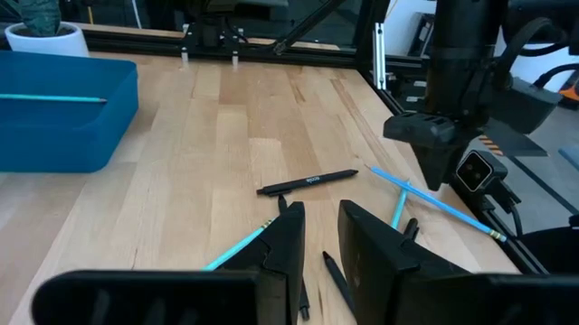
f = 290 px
- Where, right or left, would the blue tray seen at 61,136 be in a left-right mirrored copy of the picture?
a) right
b) left
- a
- To retreat from the blue tray seen at 61,136, should a gripper at the image's centre head right or left in the picture?
a) left
b) right
- b
